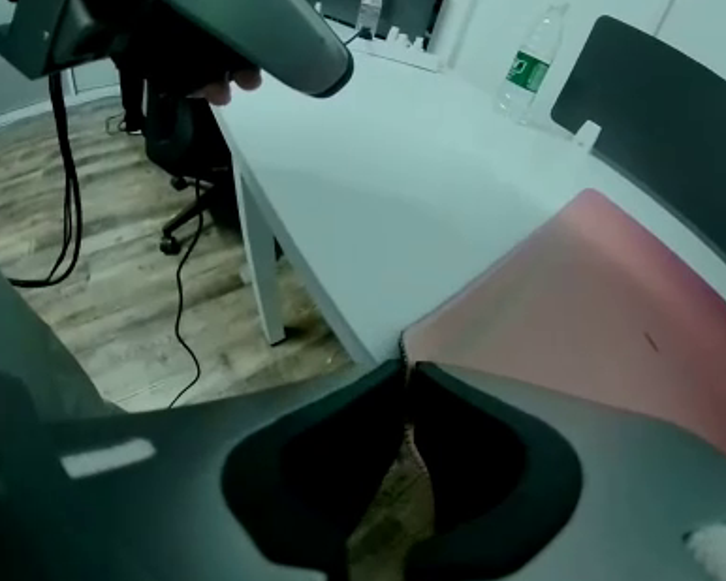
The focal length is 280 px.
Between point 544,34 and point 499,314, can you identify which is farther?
point 544,34

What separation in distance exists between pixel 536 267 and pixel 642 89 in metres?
0.471

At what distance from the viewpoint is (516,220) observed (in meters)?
0.216

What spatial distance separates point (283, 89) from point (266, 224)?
0.265 meters

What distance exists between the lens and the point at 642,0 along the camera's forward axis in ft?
0.660

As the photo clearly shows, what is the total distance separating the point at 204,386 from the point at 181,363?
107 mm

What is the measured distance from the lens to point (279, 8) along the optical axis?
2.36 inches

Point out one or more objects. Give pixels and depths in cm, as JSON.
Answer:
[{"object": "office chair", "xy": [187, 157], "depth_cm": 68.8}]

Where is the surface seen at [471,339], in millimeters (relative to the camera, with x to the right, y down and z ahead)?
(56, 27, 145)

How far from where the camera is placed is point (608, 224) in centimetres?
24.3

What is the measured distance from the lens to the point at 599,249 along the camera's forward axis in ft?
0.693

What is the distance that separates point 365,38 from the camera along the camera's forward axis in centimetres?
48.6

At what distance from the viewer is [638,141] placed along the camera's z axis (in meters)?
0.315

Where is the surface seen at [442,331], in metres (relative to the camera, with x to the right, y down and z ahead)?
(0.041, 0.022, 0.146)

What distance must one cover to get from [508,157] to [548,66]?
0.732 feet

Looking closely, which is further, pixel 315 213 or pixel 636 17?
pixel 636 17

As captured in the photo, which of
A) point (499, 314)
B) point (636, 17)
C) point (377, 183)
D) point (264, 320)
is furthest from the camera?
point (264, 320)

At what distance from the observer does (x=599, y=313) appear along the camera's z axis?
166 mm
